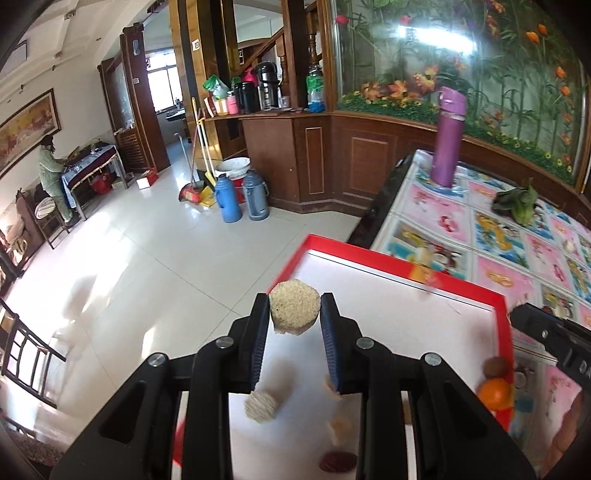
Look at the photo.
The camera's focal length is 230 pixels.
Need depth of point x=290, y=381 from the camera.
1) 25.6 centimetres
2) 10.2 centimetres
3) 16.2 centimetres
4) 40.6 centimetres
3
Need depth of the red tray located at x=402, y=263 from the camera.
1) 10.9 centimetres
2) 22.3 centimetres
2
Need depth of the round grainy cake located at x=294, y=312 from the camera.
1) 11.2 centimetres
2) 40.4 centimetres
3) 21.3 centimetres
1
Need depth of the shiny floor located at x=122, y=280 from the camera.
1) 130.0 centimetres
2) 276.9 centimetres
1
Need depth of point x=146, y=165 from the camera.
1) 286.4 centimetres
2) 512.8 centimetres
1
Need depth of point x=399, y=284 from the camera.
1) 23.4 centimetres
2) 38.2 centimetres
1
